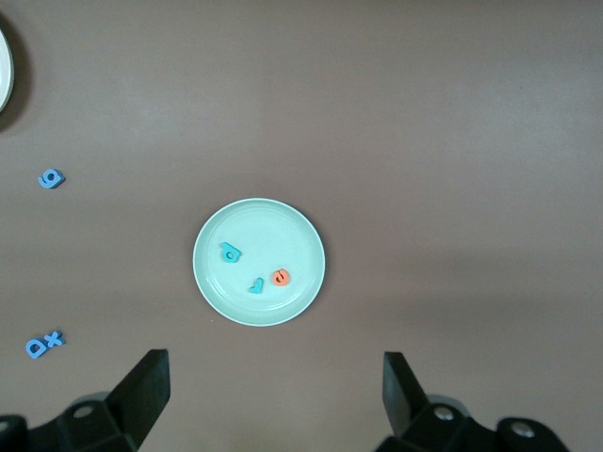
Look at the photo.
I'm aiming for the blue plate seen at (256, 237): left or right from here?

Confirmed: left.

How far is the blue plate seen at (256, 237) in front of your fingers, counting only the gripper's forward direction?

Approx. 15.8 in.

